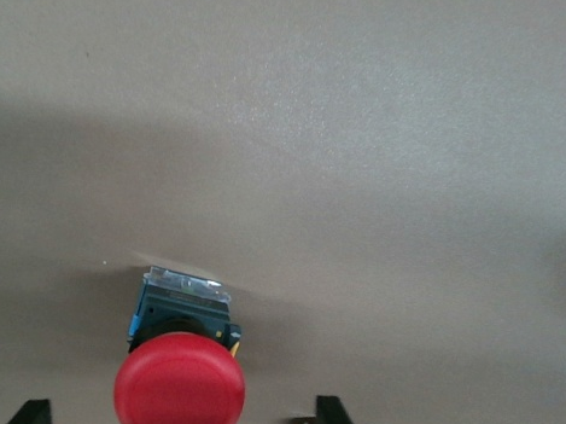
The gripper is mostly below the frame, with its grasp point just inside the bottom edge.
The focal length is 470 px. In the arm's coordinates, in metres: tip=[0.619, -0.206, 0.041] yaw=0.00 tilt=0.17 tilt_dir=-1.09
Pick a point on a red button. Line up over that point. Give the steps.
Red button: at (179, 388)
Spot straight below the gripper: (185, 410)
Error right in the picture ≈ -0.002 m
Error up in the picture ≈ 0.025 m
Picture right, in the arm's axes = (cos(yaw), sin(yaw)) = (cos(0.00), sin(0.00)) = (1.000, 0.000)
Picture up, in the arm's axes = (-sin(yaw), cos(yaw)) = (0.000, 1.000)
Move = error right · picture right + error up · picture up = -0.002 · (1.000, 0.000) + 0.025 · (0.000, 1.000) = (-0.002, 0.025) m
Goal = tip + move = (0.619, -0.206) + (-0.002, 0.025) = (0.617, -0.181) m
Distance to move = √((-0.002)² + 0.025²) = 0.025 m
Lined up to begin with (within 0.02 m)? 0.025 ≥ 0.02, so no
